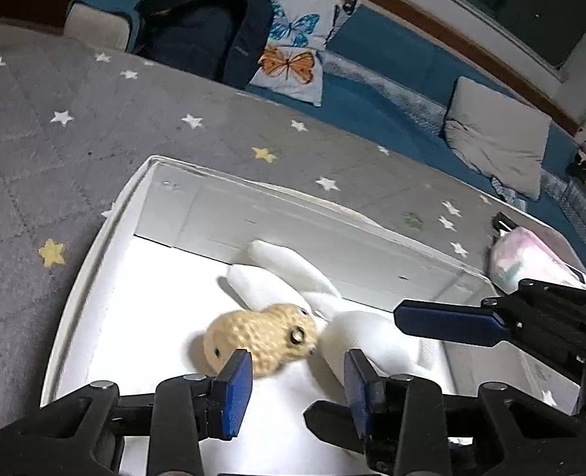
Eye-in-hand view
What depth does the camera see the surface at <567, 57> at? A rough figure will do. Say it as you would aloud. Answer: two thousand four hundred nine millimetres
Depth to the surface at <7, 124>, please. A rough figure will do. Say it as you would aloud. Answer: three hundred seventeen millimetres
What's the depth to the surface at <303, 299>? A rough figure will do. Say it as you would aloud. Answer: two hundred seventy-eight millimetres
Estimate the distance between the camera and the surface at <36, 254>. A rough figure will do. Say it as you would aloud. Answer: two hundred forty-six millimetres
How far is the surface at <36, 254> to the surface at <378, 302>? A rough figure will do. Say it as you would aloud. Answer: two hundred fifty-five millimetres
